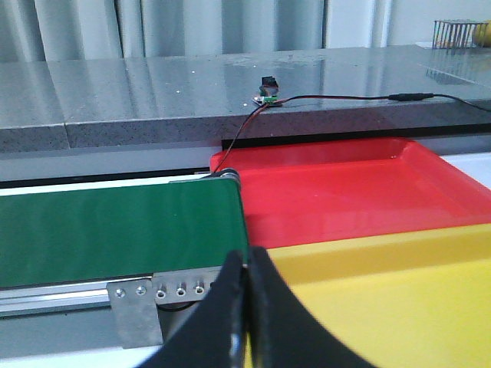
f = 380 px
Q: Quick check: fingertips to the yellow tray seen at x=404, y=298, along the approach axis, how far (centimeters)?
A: 18.8 centimeters.
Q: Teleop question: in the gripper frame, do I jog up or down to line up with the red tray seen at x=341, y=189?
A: Down.
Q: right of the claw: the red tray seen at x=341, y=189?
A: Yes.
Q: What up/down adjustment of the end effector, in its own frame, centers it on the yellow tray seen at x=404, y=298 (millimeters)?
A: 155 millimeters down.
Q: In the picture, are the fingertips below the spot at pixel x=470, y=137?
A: Yes.
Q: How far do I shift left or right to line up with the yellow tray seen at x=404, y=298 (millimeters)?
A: 142 millimeters to the right.
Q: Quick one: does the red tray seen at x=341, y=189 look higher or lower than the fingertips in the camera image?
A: Higher.
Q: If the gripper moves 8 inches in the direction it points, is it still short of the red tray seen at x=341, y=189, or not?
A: Yes.
